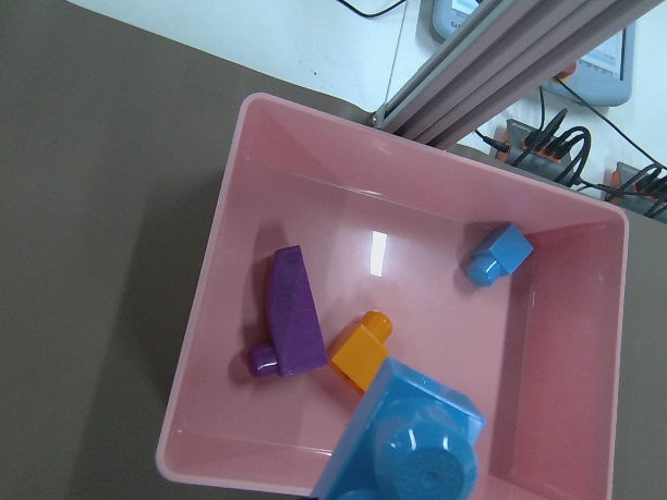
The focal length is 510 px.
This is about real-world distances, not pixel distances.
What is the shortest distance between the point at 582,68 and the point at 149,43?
0.54 meters

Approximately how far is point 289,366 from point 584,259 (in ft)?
0.89

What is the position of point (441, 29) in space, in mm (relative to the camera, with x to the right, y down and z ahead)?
(130, -265, 613)

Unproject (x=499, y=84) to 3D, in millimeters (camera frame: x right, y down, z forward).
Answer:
(111, -111, 342)

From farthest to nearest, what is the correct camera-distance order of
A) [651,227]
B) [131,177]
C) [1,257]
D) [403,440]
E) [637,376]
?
[651,227] > [637,376] > [131,177] > [1,257] > [403,440]

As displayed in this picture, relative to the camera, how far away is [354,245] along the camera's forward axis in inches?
17.50

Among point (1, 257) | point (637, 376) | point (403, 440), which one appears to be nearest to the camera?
point (403, 440)

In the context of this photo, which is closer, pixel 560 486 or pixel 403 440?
pixel 403 440

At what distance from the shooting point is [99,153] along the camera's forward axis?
0.39 m

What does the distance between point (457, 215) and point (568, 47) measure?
0.635 ft

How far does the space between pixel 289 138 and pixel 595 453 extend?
0.33 m

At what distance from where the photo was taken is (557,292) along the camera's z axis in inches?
18.14

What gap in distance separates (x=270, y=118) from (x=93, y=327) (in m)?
0.20

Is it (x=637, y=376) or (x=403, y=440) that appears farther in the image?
(x=637, y=376)

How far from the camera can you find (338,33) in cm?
59.9

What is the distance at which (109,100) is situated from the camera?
403 millimetres

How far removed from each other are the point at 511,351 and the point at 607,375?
0.10 m

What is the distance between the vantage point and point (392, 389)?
161 mm

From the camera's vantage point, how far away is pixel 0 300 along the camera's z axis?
35.6 centimetres

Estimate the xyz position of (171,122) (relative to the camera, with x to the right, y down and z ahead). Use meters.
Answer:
(-0.132, -0.104, 0.415)

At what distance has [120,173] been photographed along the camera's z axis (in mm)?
396

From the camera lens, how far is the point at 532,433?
1.454 ft

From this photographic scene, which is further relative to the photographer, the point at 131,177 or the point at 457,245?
the point at 457,245
